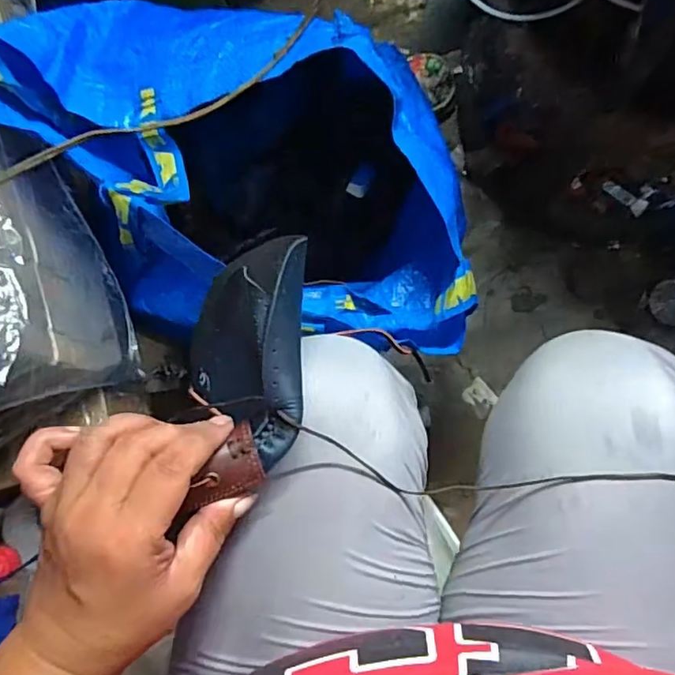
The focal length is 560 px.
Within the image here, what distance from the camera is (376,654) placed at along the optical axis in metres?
0.27

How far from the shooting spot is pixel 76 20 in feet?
1.86

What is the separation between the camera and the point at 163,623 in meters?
0.27

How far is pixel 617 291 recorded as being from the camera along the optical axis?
74.6cm

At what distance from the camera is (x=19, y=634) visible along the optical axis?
0.878 ft

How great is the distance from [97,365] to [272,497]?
1.046 feet

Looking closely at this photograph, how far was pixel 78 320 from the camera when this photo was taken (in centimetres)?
55.1

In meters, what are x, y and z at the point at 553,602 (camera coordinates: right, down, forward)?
(0.130, 0.160, 0.325)

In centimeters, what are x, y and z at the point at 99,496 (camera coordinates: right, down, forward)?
(-11.1, 7.5, 26.4)

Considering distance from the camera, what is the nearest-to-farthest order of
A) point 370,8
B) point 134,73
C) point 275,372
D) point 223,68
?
point 275,372
point 223,68
point 134,73
point 370,8

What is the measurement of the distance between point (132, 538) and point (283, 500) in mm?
86

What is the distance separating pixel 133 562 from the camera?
250 mm

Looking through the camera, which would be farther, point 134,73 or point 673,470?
point 134,73

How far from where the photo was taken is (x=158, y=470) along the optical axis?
0.27 metres

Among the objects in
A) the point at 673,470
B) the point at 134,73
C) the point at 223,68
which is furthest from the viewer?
the point at 134,73

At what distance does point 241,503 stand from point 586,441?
0.21m

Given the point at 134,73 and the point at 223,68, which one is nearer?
the point at 223,68

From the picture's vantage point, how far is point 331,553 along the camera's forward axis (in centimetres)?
31.8

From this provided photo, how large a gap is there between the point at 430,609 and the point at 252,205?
0.48m

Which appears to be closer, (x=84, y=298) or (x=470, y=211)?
(x=84, y=298)

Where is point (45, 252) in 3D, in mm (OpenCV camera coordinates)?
(-273, -79, 542)

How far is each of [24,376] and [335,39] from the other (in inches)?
14.40

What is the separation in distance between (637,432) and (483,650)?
6.13 inches
